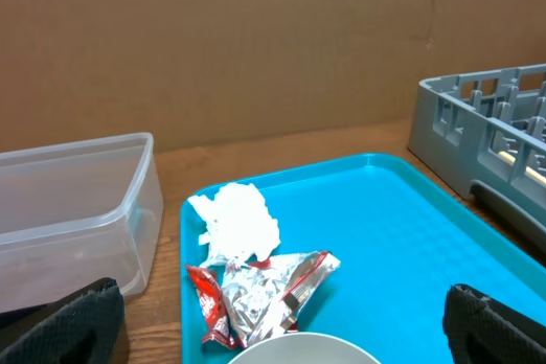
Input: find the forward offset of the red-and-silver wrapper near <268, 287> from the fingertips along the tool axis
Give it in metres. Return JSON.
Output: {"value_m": 0.139}
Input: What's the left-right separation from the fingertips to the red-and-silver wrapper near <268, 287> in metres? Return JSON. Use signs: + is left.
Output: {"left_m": 0.013}
